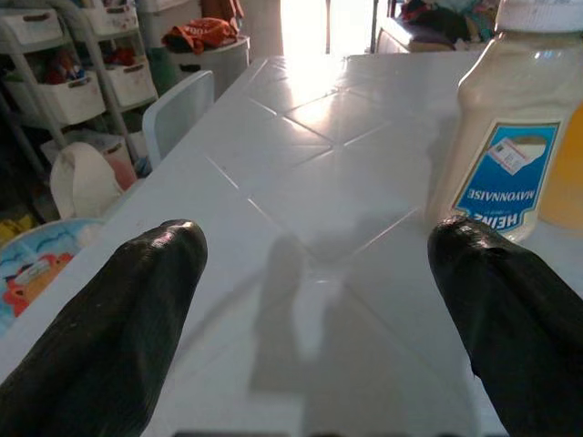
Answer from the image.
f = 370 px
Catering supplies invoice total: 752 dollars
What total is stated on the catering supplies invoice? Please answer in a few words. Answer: 752 dollars
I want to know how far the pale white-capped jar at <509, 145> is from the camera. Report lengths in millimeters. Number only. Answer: 183
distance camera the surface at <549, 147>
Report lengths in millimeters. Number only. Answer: 186
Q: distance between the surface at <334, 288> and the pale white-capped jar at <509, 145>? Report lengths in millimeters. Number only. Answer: 117
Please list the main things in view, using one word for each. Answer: Mayonnaise, table, gripper, baskets
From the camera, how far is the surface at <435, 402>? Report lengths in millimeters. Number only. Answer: 156
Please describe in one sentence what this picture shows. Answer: A bottle of Heinz mayonnaise stands on a shiny white table beyond two black gripper fingers, with storage baskets and household items in the background.
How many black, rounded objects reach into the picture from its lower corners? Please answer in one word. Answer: Two
